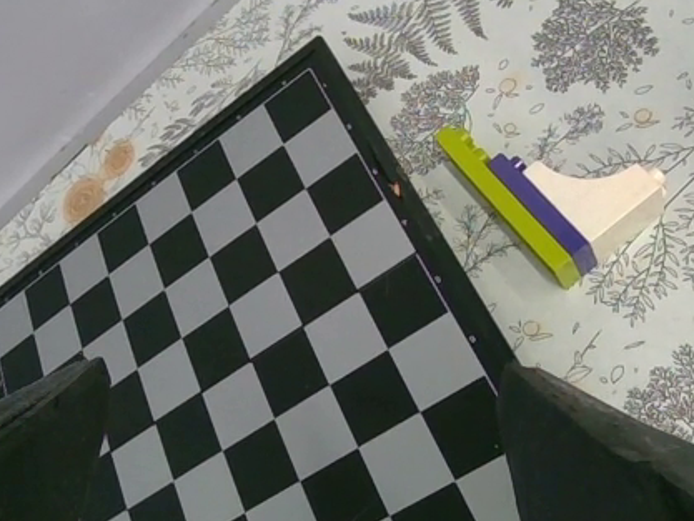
Input: Is the black-and-white chessboard at 265,337 farther from the camera than pixel 543,520, or is it the other way around?
Output: The black-and-white chessboard at 265,337
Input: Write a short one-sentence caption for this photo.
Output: A checkered board lies on a plant-patterned surface beside a few joined toy bricks.
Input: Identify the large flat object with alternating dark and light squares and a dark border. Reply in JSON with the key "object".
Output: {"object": "chessboard"}
Input: how far apart the black-and-white chessboard at 265,337 and pixel 543,520
Output: 277 millimetres
Input: I need to know if pixel 240,235 is closer than 700 millimetres to the camera. Yes or no?
Output: Yes
Input: How far do you reckon pixel 556,313 is from pixel 240,235?
Output: 181 millimetres
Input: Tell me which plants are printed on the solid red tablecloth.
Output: The surface isn't solid red; it's pale, with printed ferns and other leafy plants.
